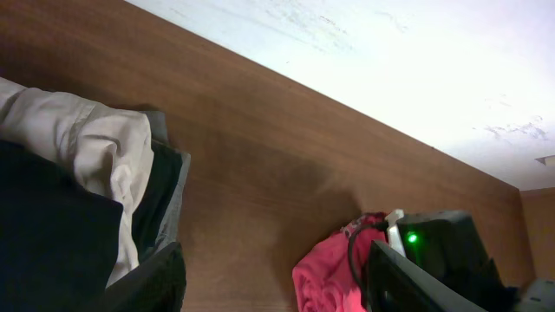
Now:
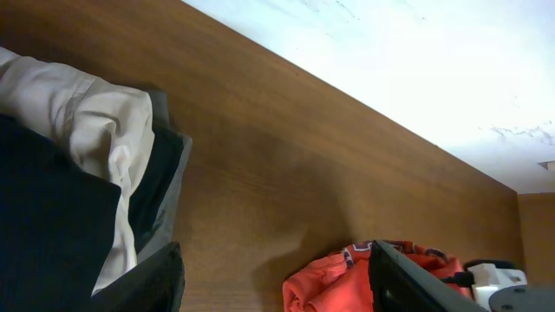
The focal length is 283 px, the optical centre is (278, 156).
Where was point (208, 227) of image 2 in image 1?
[210, 240]
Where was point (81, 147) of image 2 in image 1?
[84, 169]
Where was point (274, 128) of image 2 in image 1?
[270, 140]
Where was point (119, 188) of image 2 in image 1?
[121, 205]
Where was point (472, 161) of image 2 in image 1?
[470, 161]
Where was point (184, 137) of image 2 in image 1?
[182, 153]
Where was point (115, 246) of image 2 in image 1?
[119, 261]
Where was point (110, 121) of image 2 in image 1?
[111, 143]
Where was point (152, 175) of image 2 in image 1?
[153, 192]
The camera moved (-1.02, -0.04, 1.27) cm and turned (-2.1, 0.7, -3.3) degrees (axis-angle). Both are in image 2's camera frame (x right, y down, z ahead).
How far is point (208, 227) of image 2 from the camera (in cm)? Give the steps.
Match in image 1: (210, 240)
Lens distortion: small
Corrected for the turn = (210, 240) rotated by (2.1, -0.7, 3.3) degrees = (203, 225)
Parallax in x = 203 - 208 = -5 px, too small to triangulate
Depth by eye ≈ 37.4 cm
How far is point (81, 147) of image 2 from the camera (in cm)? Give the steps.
Match in image 1: (84, 169)
Lens distortion: small
Corrected for the turn = (84, 169) rotated by (2.1, -0.7, 3.3) degrees = (79, 147)
Parallax in x = 79 - 81 = -2 px, too small to triangulate
Depth by eye ≈ 20.6 cm
